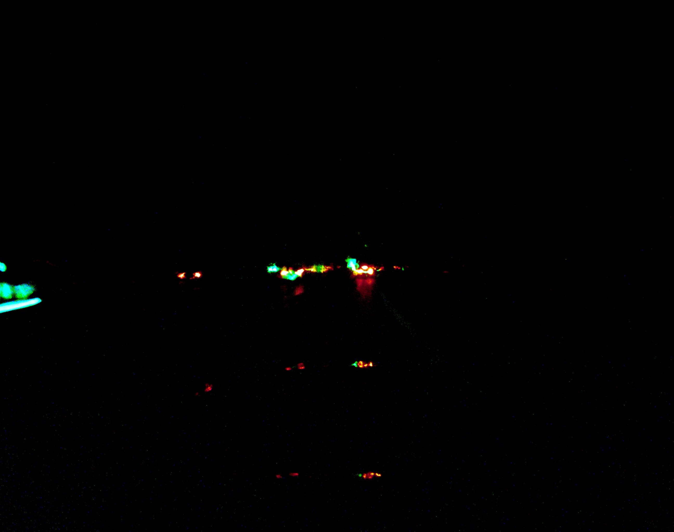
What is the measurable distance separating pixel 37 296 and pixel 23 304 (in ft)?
4.67

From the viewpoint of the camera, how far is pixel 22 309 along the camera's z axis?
31.1 ft

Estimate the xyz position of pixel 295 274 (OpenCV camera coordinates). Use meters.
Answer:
(-3.97, 0.82, 21.59)

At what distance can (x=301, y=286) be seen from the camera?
1853 centimetres

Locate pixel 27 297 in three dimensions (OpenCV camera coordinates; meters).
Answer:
(-15.02, 1.55, 12.05)

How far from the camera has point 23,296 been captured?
39.3ft

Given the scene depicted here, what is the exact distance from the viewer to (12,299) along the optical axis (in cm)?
1155

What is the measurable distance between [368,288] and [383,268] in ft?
128

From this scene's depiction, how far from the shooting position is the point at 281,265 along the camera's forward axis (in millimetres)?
21529

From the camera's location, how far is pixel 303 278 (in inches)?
856

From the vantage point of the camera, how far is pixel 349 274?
68.9 meters

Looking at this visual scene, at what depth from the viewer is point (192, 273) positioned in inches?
789

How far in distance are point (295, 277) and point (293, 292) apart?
6.58 metres

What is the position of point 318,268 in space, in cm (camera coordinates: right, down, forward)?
(-508, 81, 5503)

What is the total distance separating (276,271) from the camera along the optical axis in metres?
21.6
